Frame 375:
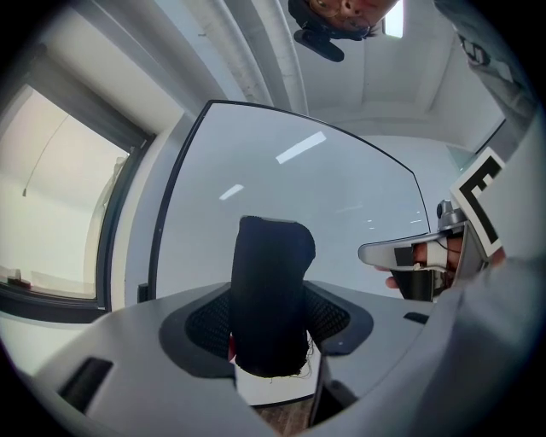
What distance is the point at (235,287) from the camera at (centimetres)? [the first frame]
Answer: 8.8 cm
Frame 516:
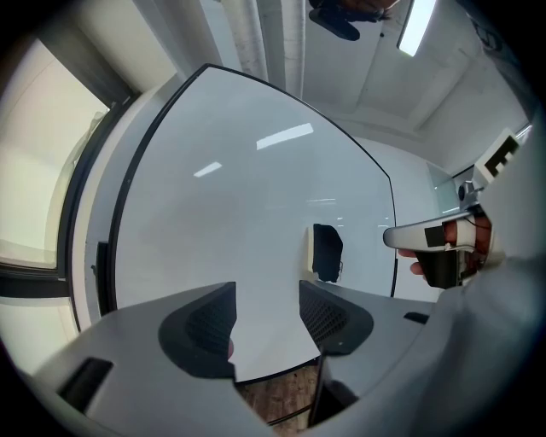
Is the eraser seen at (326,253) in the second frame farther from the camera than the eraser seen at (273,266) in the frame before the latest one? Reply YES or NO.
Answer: YES
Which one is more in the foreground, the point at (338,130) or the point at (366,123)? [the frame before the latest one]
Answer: The point at (338,130)
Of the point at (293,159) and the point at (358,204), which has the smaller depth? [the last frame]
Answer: The point at (293,159)
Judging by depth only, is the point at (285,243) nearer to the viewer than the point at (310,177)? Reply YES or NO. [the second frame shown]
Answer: YES
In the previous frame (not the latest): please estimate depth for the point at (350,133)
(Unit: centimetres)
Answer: 44.8 cm
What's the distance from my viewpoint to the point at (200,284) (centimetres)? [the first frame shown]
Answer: 20.2 cm
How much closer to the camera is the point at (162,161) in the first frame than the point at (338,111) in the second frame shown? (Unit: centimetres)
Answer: 117.2 cm
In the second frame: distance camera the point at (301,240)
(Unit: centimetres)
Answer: 29.3 cm
